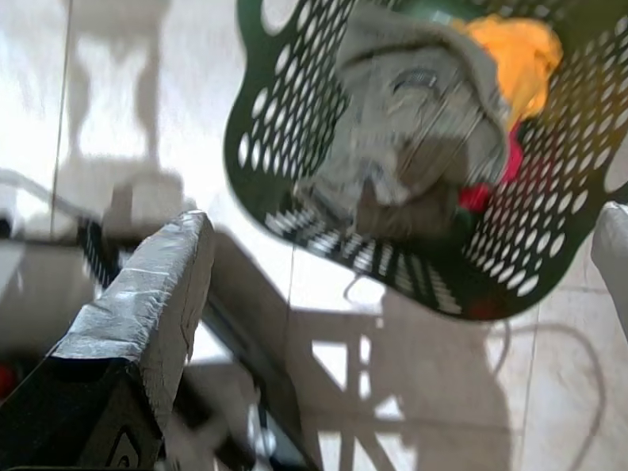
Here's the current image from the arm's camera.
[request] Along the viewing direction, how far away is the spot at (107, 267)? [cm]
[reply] It's about 45.4 cm away.
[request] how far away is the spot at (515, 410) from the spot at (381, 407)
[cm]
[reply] Straight line: 18.3 cm.
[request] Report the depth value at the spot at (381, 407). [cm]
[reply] 69.2 cm.
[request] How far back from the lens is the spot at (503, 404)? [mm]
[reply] Approximately 671 mm.
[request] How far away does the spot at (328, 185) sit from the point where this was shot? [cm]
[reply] It's 59.3 cm away.
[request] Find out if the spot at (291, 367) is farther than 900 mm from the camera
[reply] No.
